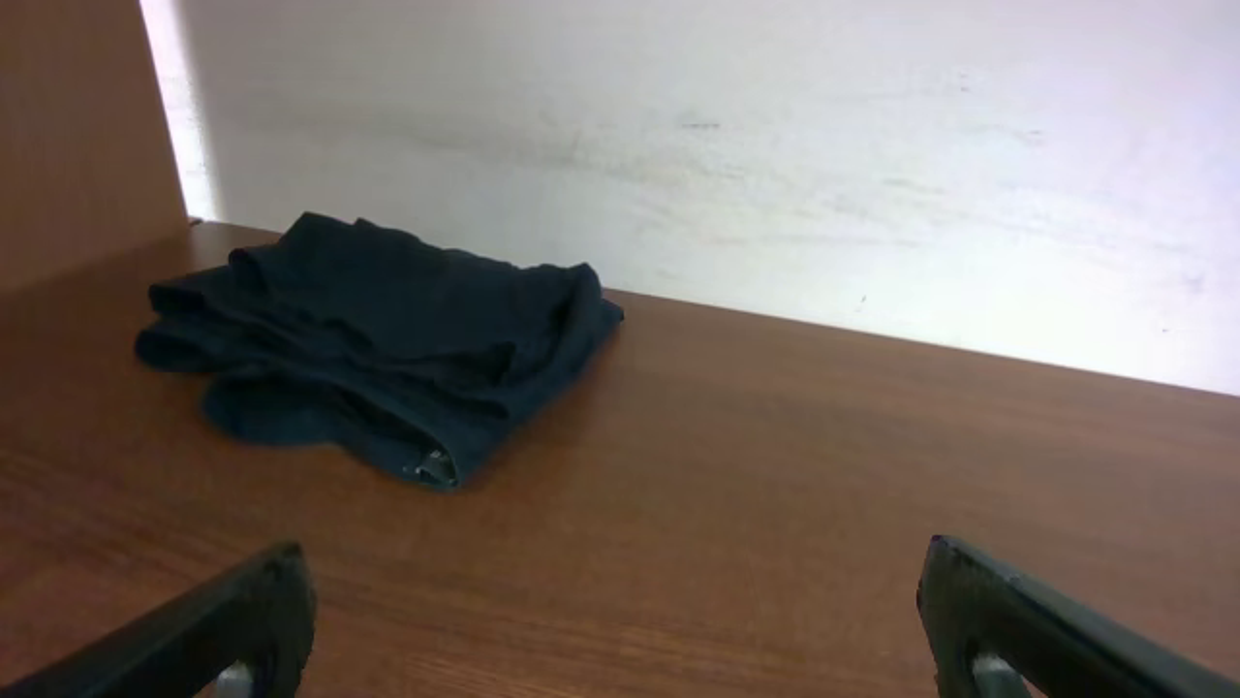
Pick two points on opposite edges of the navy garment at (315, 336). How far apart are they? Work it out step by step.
True size ≈ 27.0 cm
Edges: (152, 304), (566, 387)
Apparent size = √((566 − 152)² + (387 − 304)²) = 422 px
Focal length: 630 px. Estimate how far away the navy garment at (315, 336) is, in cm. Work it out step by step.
Depth = focal length × true size ÷ apparent size = 630 × 27.0 ÷ 422 = 40.3 cm
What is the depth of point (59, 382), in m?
0.406
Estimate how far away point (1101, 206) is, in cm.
52.6
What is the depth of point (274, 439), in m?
0.373
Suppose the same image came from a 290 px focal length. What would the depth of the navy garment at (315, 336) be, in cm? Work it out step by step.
Depth = focal length × true size ÷ apparent size = 290 × 27.0 ÷ 422 = 18.6 cm
